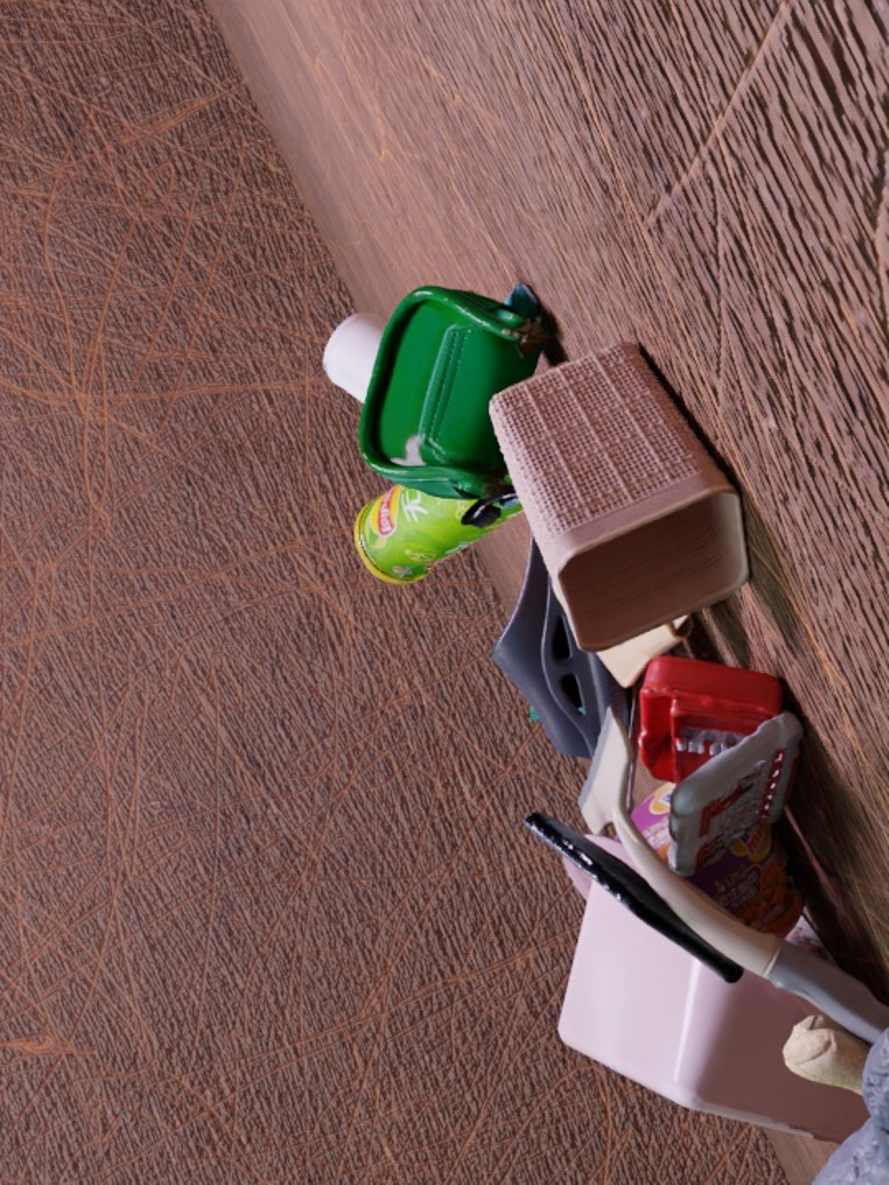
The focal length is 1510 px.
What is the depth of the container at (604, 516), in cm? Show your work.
Edges: (566, 361), (678, 618)
True span ≈ 13.4 cm
Apparent span = sqrt((678 - 566)^2 + (618 - 361)^2) = 280 px
Depth = focal length * true span / apparent span = 1510 * 13.4 / 280 = 72.3 cm
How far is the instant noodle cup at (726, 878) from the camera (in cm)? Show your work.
Edges: (640, 803), (814, 941)
True span ≈ 14.9 cm
Apparent span = sqrt((814 - 640)^2 + (941 - 803)^2) = 222 px
Depth = focal length * true span / apparent span = 1510 * 14.9 / 222 = 101.3 cm
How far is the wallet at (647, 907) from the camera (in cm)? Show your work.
Edges: (532, 812), (739, 980)
True span ≈ 14.4 cm
Apparent span = sqrt((739 - 532)^2 + (980 - 812)^2) = 267 px
Depth = focal length * true span / apparent span = 1510 * 14.4 / 267 = 81.4 cm
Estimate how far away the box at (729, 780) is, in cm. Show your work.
Edges: (691, 658), (691, 878)
True span ≈ 12.3 cm
Apparent span = 878 - 658 = 220 px
Depth = focal length * true span / apparent span = 1510 * 12.3 / 220 = 84.4 cm
